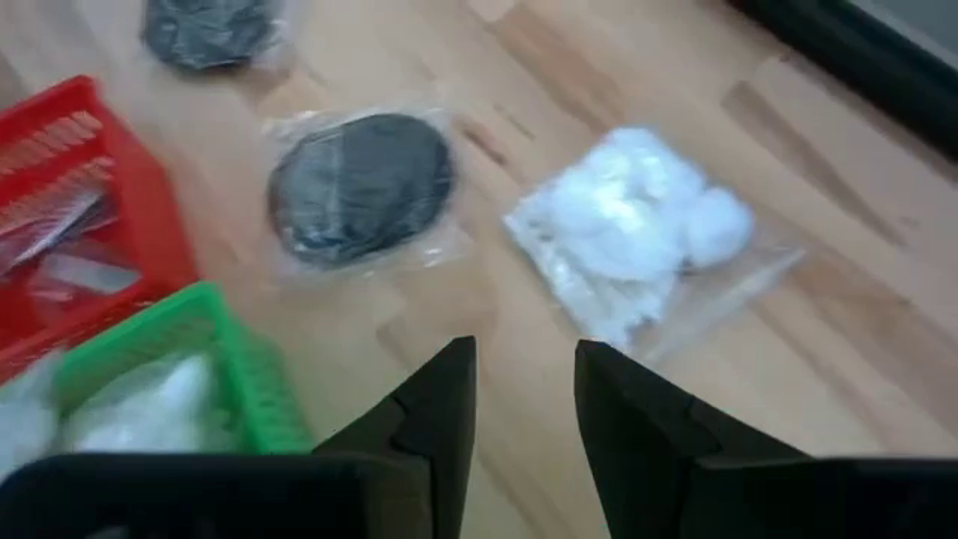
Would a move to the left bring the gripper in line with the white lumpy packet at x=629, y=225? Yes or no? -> no
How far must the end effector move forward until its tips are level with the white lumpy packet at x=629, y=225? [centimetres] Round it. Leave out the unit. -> 10
